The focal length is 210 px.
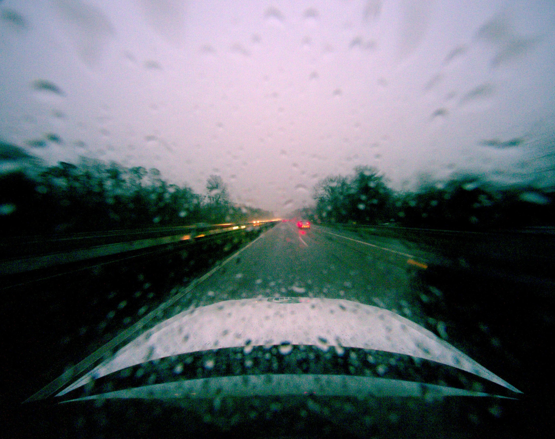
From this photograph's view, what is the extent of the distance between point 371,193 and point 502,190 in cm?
4302

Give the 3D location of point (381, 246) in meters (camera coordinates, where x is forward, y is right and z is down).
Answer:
(11.39, 5.49, 1.52)

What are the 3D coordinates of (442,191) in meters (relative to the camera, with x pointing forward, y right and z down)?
(23.27, 18.10, -3.00)

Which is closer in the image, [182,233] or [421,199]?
[182,233]

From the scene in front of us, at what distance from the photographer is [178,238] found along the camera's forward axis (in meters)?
6.88

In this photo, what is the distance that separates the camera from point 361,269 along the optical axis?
626cm

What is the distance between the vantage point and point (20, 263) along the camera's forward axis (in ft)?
9.88

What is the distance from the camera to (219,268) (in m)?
6.69

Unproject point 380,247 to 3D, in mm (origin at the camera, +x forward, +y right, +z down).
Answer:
(10958, 5227, 1546)

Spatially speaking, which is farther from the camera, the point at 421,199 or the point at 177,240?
the point at 421,199

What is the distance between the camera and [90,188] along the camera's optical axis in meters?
51.3

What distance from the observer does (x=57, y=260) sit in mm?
3241

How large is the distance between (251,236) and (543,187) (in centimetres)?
2092

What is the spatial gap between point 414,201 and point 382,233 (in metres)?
12.8

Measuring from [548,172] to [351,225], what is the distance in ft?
61.7

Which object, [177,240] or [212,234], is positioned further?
[212,234]

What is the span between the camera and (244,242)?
45.6 feet

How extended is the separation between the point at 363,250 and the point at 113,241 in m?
9.42

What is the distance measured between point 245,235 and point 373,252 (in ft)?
36.0

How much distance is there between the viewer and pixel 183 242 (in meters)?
7.99

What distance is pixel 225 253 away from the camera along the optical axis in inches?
373

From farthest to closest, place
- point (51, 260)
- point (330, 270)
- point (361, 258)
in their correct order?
point (361, 258)
point (330, 270)
point (51, 260)

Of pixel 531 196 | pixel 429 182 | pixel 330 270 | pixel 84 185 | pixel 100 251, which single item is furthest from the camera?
pixel 84 185
